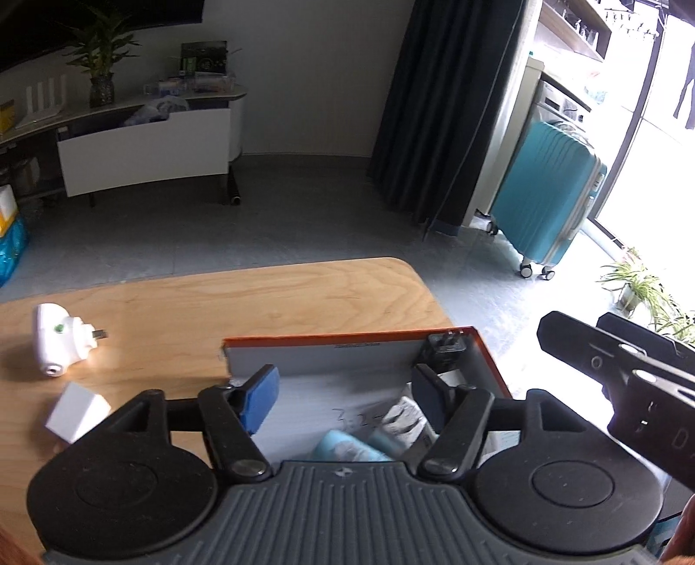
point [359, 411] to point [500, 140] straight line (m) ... 1.231
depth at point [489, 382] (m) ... 0.254
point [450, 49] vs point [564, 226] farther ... point [564, 226]
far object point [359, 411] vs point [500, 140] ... point [500, 140]
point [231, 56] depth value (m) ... 0.948
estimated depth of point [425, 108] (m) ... 1.051
